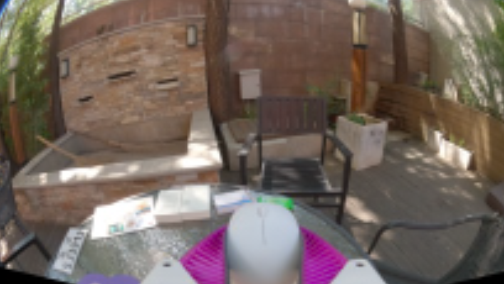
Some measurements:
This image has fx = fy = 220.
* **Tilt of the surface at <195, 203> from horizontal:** 2°
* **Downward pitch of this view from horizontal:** 21°
